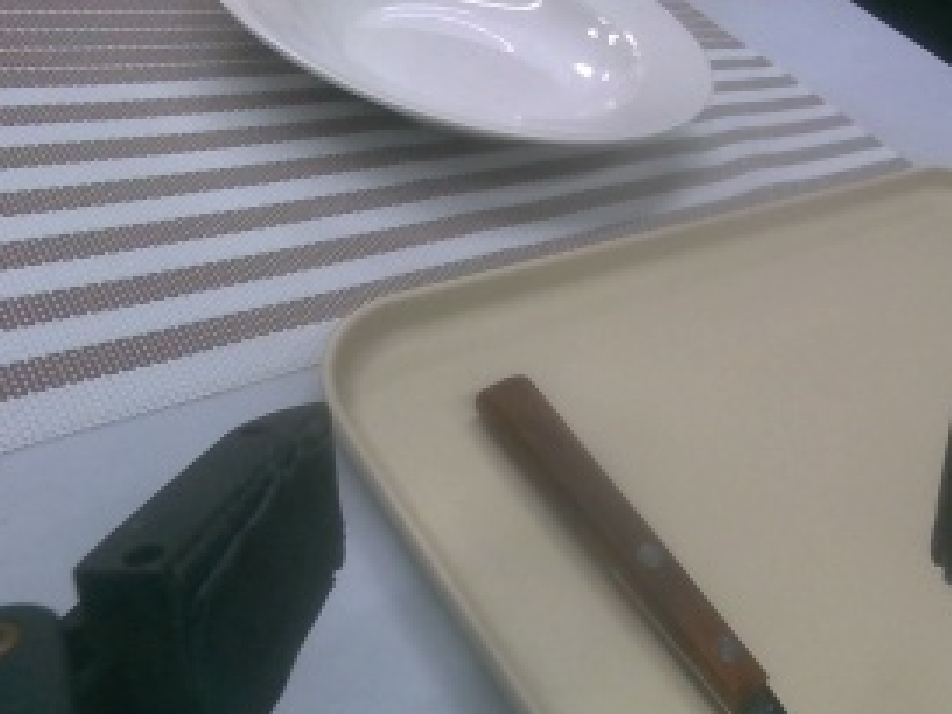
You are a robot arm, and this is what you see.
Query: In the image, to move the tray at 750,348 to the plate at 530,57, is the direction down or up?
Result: up
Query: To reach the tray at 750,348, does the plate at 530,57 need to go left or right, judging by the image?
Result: right
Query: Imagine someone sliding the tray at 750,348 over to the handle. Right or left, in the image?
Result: left
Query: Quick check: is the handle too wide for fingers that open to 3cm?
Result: no
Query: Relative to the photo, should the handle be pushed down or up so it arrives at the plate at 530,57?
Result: up
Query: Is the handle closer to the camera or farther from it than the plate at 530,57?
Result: closer
